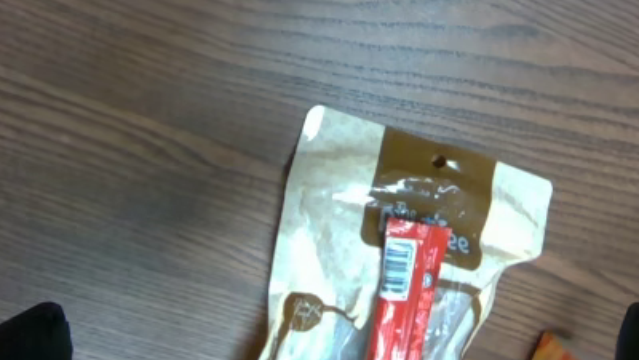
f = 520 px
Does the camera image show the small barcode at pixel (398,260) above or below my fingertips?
Above
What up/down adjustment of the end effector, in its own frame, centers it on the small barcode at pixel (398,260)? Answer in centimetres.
9.5 cm down
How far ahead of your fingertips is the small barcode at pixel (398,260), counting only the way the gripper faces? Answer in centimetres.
14.1 cm
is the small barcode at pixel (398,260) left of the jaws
No
